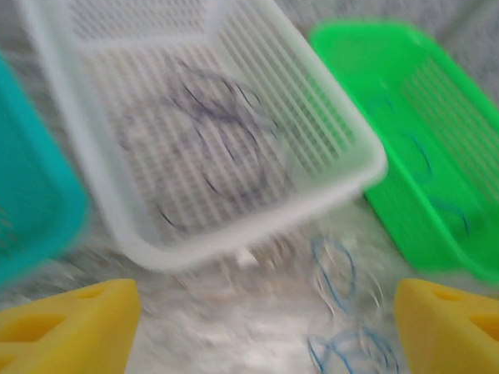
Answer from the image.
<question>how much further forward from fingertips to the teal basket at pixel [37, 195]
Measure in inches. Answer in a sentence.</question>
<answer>The remaining forward travel before the fingers are even with the teal basket at pixel [37, 195] is 5.6 in.</answer>
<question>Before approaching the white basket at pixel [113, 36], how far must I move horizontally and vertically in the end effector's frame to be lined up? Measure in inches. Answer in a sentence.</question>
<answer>The in-plane displacement from the gripper axis to the white basket at pixel [113, 36] amounts to 7.4 in left and 2.1 in up.</answer>
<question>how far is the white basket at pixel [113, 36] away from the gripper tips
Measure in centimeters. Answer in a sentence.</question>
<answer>From the end effector fingertips to the white basket at pixel [113, 36] it is 41.5 cm.</answer>
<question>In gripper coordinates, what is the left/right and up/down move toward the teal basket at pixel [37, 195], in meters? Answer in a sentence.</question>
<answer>The in-plane displacement from the gripper axis to the teal basket at pixel [37, 195] amounts to 0.171 m left and 0.047 m down.</answer>
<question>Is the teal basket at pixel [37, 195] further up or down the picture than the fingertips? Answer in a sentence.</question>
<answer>In the picture, the teal basket at pixel [37, 195] appears further up.</answer>
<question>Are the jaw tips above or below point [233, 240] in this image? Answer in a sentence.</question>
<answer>The jaw tips appear below point [233, 240] in the image.</answer>
